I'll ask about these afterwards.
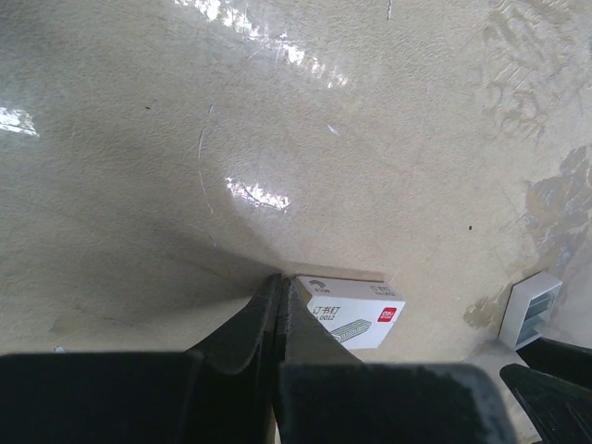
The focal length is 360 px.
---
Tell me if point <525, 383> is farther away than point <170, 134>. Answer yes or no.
Yes
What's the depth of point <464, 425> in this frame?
Approx. 2.9 centimetres
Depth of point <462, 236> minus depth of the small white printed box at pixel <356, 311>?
Approx. 3.5 centimetres
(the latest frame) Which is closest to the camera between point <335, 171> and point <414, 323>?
Point <335, 171>
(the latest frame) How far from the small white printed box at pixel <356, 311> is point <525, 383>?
Approx. 15.5 centimetres
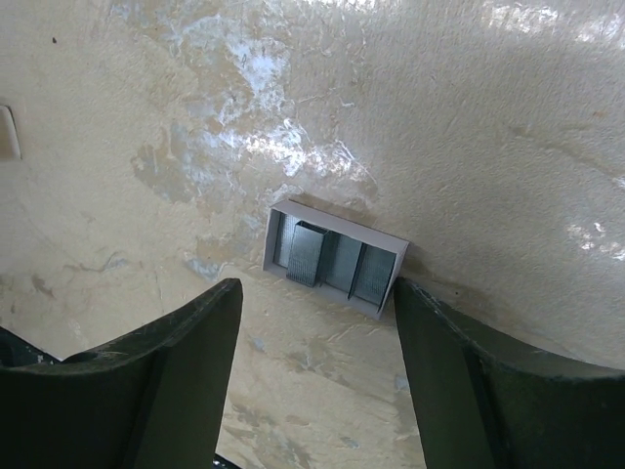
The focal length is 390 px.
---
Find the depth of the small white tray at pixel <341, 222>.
Approx. 15.2 centimetres
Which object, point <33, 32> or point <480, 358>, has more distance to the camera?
Point <33, 32>
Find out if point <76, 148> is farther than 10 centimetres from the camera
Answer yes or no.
Yes
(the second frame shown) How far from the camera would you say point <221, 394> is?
Approx. 11.9 centimetres
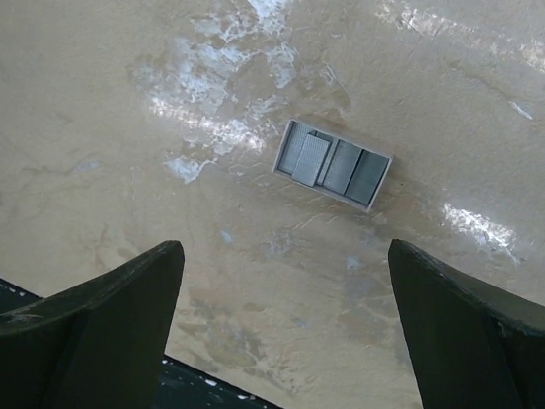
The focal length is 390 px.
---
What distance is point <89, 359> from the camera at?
Approx. 8.2 centimetres
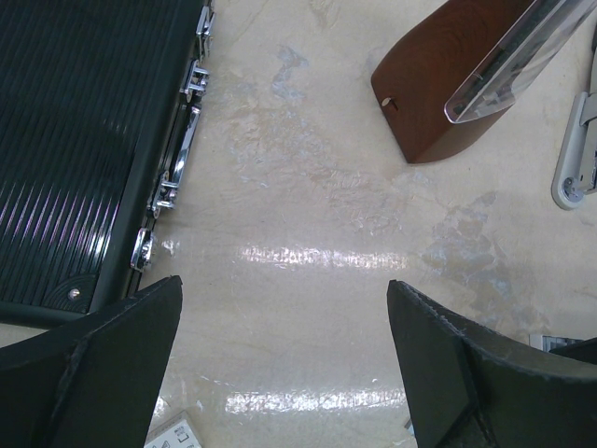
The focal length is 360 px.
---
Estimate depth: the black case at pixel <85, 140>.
Approx. 23.5 centimetres
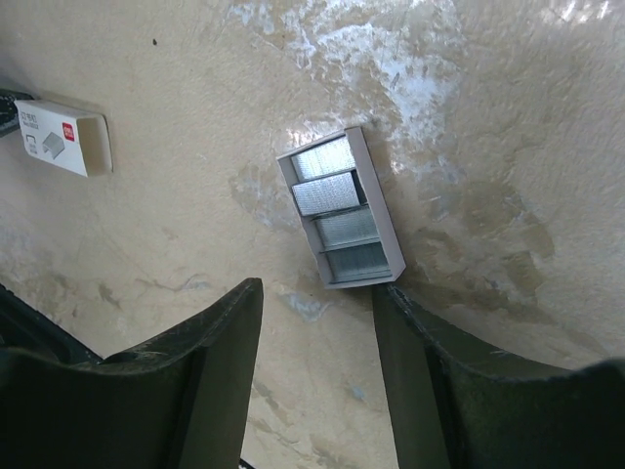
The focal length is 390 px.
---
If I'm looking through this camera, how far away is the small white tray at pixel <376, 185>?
Approx. 13.4 centimetres
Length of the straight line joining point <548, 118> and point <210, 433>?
Approx. 11.7 centimetres
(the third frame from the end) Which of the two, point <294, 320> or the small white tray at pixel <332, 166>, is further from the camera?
Point <294, 320>
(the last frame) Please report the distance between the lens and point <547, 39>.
Approx. 10.0 centimetres
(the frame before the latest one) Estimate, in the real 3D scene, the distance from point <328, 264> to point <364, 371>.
Approx. 9.7 centimetres
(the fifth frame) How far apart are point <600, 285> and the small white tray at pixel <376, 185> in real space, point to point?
Approx. 7.5 centimetres
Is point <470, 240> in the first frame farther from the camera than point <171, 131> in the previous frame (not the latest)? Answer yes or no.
No
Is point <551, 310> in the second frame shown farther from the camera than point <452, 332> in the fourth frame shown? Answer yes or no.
Yes
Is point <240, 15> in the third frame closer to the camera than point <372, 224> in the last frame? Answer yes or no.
No
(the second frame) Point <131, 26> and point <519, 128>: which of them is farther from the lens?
Point <131, 26>
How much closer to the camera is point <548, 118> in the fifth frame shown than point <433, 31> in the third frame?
6.6 centimetres
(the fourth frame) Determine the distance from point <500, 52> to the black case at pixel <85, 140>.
Approx. 28.7 centimetres
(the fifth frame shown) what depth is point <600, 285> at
Approx. 11.4 centimetres
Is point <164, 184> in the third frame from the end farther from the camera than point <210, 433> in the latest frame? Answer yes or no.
Yes
